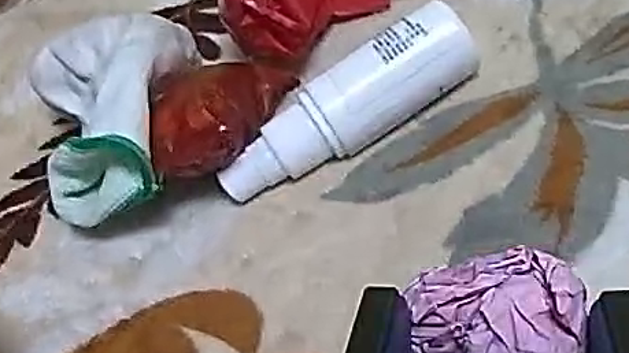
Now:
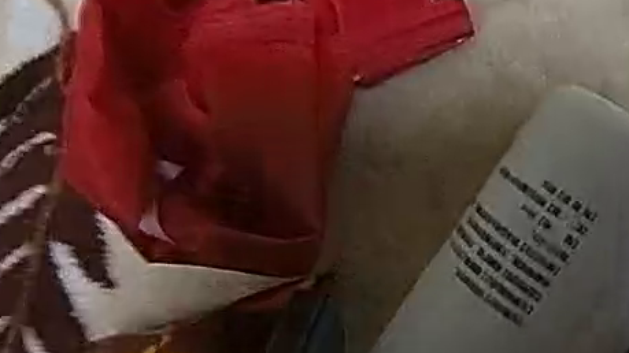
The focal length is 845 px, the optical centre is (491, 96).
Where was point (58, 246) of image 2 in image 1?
hidden
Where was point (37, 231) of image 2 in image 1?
hidden
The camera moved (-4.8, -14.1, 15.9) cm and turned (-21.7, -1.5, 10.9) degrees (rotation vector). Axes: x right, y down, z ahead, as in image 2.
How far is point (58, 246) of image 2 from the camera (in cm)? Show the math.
Match in image 1: hidden, so can't triangulate
Depth by eye ~ 16.4 cm
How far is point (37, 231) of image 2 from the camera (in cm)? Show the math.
Match in image 1: hidden, so can't triangulate
Depth by eye ~ 16.7 cm
